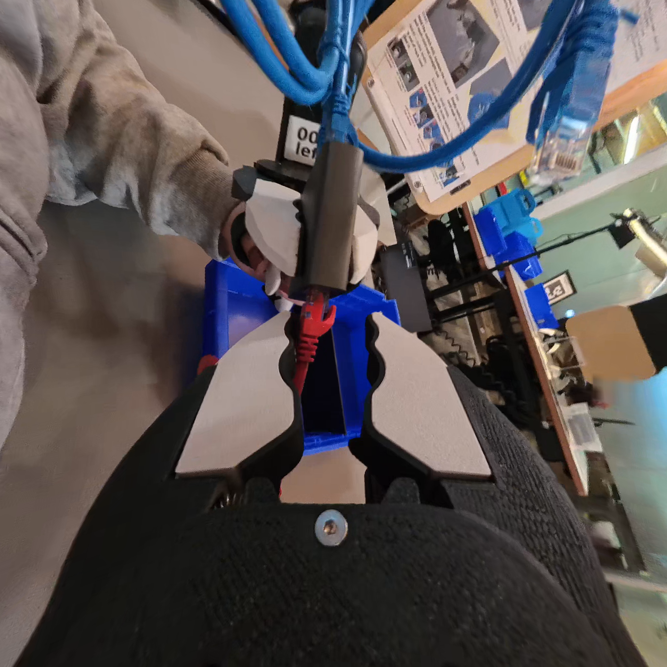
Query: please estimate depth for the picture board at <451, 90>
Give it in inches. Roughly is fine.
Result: 19 in
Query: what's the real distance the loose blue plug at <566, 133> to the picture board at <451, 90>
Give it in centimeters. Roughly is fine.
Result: 58 cm
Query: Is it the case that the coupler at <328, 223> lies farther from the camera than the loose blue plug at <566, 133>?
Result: yes
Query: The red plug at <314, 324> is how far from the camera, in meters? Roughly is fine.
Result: 0.12 m
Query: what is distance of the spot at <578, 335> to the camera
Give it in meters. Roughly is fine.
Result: 1.38 m
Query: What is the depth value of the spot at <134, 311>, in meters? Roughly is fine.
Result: 0.27 m
